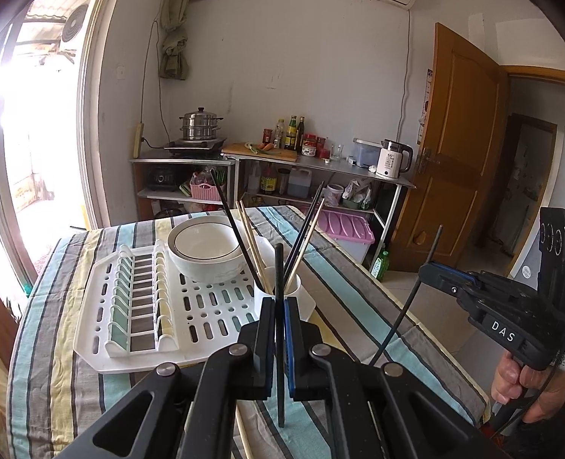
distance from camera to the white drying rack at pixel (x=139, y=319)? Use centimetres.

around 29.4 centimetres

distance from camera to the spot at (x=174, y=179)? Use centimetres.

around 145.4 centimetres

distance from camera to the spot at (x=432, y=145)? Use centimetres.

around 122.9 centimetres

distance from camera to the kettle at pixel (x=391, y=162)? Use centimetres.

around 124.4 centimetres

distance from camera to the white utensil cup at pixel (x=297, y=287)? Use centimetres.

around 33.2 centimetres

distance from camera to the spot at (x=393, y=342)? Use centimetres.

around 32.4 centimetres

